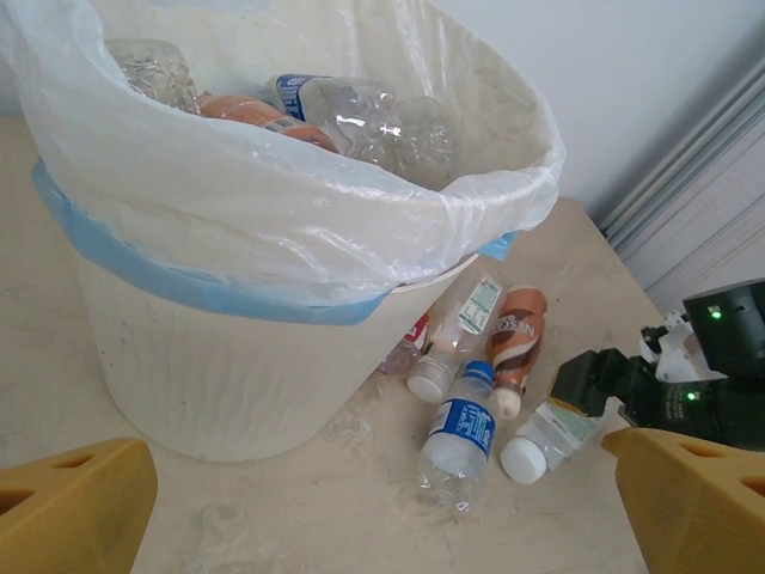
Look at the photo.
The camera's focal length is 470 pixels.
If each object's y is its pixel distance from the top edge of the image, which is nearer zero, the brown coffee bottle at (518, 341) or the blue-labelled bottle at (460, 437)?
the brown coffee bottle
Ranking the objects by how close they appear to the image's bottom edge, closest first, does the brown coffee bottle at (518, 341) rank above the blue-labelled bottle at (460, 437)?
no
